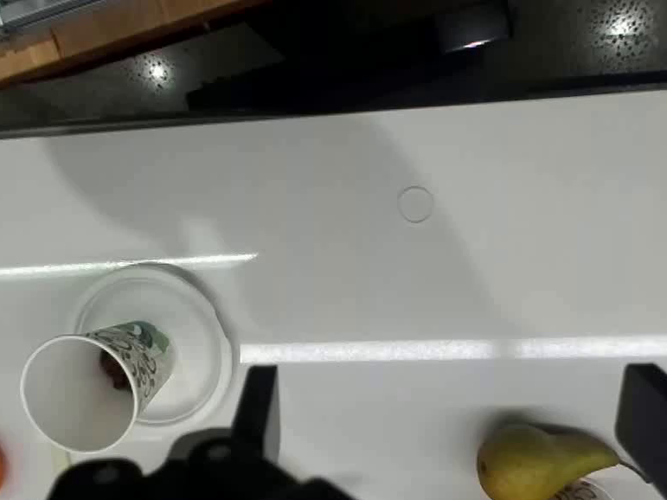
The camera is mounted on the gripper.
Horizontal move in the image needed to bring the pear to the cup: left.
The way the pear must go, vertically in the frame, to land at the cup is up.
